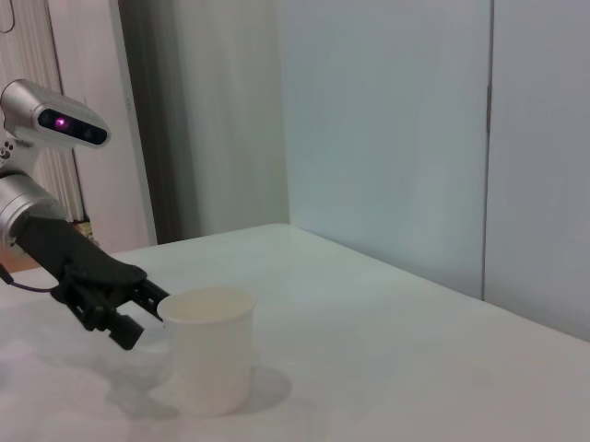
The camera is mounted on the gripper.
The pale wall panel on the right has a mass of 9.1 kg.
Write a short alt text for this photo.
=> Robot gripper beside a white cup
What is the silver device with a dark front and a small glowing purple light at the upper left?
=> It is a camera mounted on a robot arm.
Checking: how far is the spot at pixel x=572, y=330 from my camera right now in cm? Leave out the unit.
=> 51.7
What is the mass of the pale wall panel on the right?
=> The pale wall panel on the right has a mass of 9.1 kg.
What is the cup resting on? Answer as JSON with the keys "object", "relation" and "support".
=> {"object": "cup", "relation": "on", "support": "white table"}
